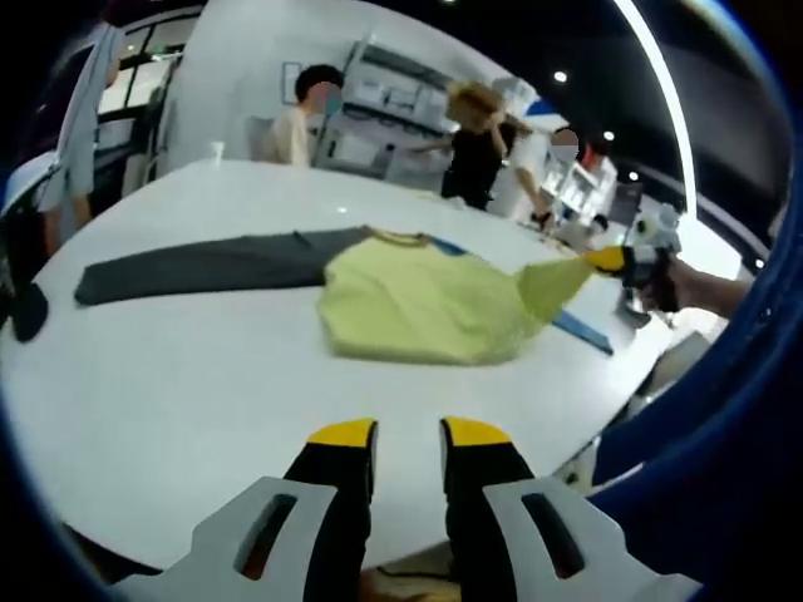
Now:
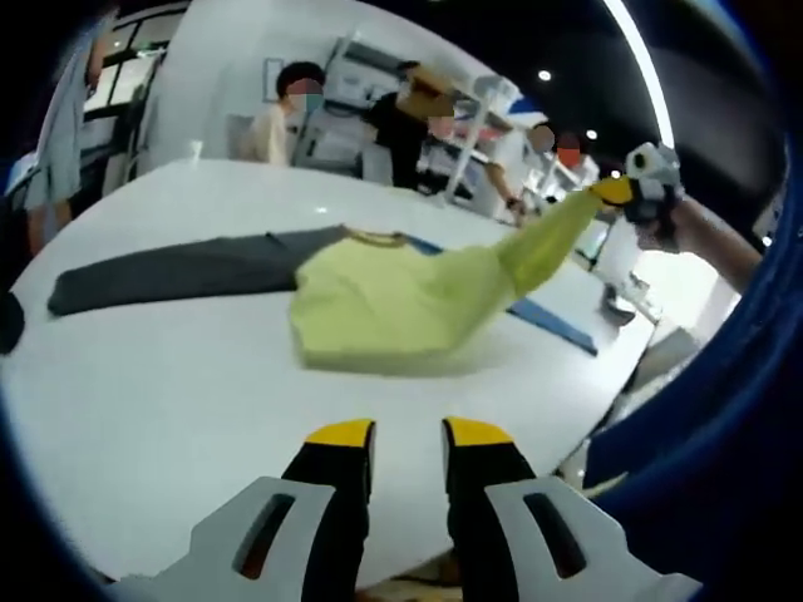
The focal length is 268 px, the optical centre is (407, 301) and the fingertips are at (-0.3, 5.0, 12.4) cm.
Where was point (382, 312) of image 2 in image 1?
[408, 309]
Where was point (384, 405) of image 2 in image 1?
[408, 397]
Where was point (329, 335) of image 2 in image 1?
[358, 328]
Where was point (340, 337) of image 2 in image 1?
[368, 330]
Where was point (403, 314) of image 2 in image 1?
[428, 311]
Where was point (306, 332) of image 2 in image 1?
[336, 324]
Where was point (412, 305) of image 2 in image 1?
[437, 303]
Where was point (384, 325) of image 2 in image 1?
[410, 320]
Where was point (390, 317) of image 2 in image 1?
[416, 313]
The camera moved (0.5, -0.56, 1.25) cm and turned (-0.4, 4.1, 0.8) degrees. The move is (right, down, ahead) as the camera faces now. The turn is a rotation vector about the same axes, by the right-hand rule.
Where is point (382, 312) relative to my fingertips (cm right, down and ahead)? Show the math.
Match in image 1: (408, 309)
Lens distortion: small
Corrected for the turn = (408, 309) rotated by (0.4, -4.1, -0.8) degrees = (389, 307)
Disparity in x = 389 - 382 = 7 px, too small to triangulate
Depth by eye: about 28.0 cm
Right of the camera = (x - centre x) * depth / focal length = (382 - 407) * 28.0 / 268 = -2.6 cm
Down from the camera = (y - centre y) * depth / focal length = (312 - 301) * 28.0 / 268 = 1.1 cm
Offset = (right, down, depth) - fingertips = (-2.6, 1.1, 28.0) - (-0.3, 5.0, 12.4) = (-2.3, -3.9, 15.6) cm
If I closed now, would that point be between the fingertips? no
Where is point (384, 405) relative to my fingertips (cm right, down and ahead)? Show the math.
Match in image 1: (408, 397)
Lens distortion: too large to triangulate
Depth by eye: about 19.0 cm
Right of the camera: about -1.8 cm
Down from the camera: about 7.8 cm
Offset = (right, down, depth) - fingertips = (-1.8, 7.8, 19.0) - (-0.3, 5.0, 12.4) = (-1.5, 2.8, 6.6) cm
If I closed now, would that point be between the fingertips? no
